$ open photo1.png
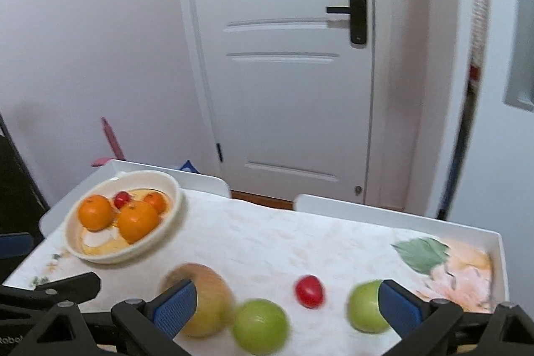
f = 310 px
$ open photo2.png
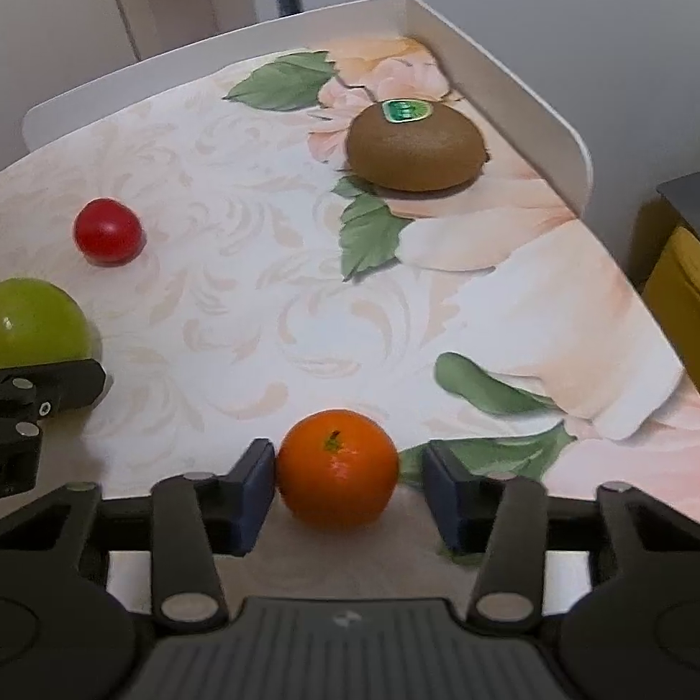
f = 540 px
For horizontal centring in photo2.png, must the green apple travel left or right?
right
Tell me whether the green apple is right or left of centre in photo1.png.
right
